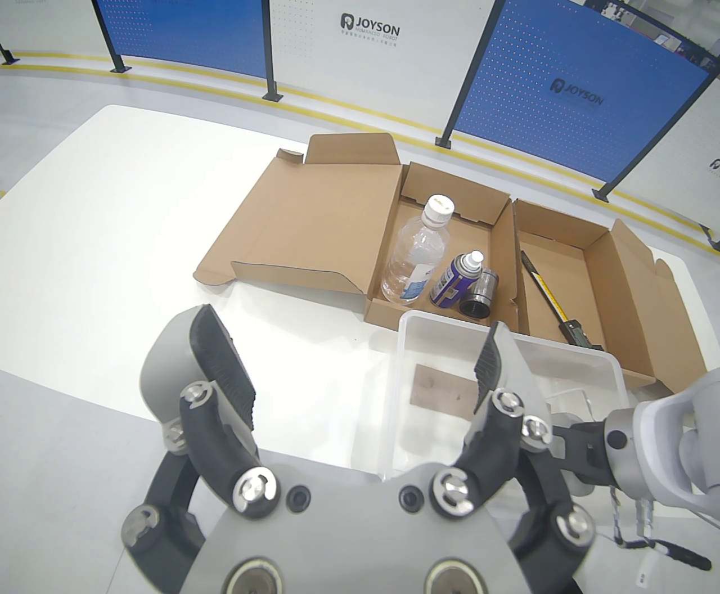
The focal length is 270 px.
> Quick check: how far is point column 174, row 500 from point column 405, row 379, in mm?
335 millimeters or so.
> Depth to point column 595, row 459, please. In mm, please.
It's roughly 212 millimeters from the lens.
> How far is it from point column 510, row 466 over to point column 595, row 459, in mm?
The distance is about 232 millimeters.
> camera to point column 405, row 379 distance pls
In mm, please.
381 millimeters from the camera.
> Depth estimate for point column 145, row 518, please. In mm, please.
I'd say 66 millimeters.
> Find how much deeper point column 606, row 149 is than point column 174, row 500 in this image. In mm, please.
Roughly 1855 millimeters farther from the camera.
